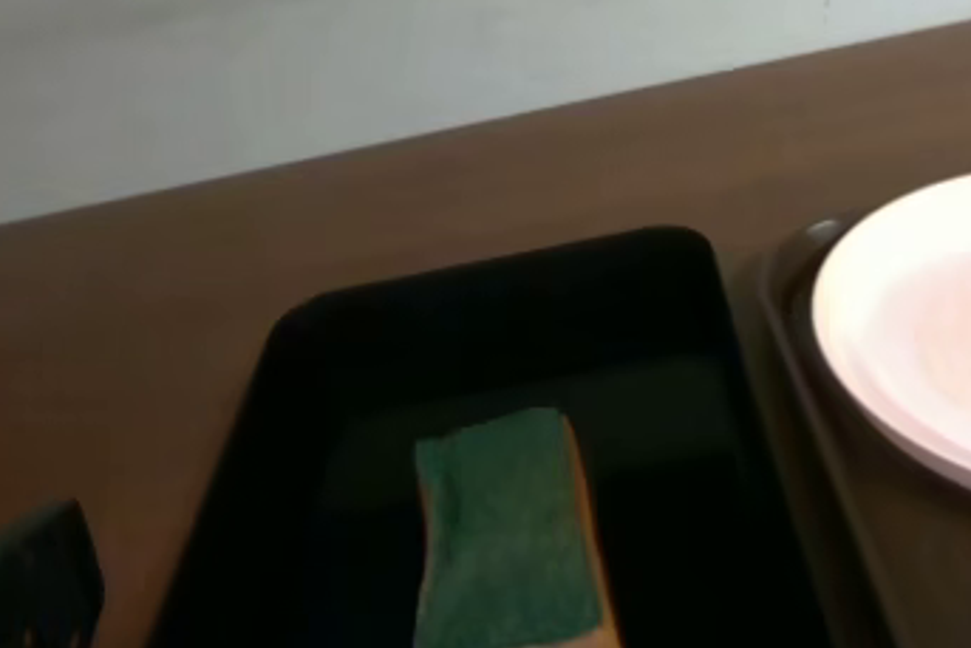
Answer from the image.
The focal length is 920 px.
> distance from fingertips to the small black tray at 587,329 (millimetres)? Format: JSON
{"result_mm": 298}
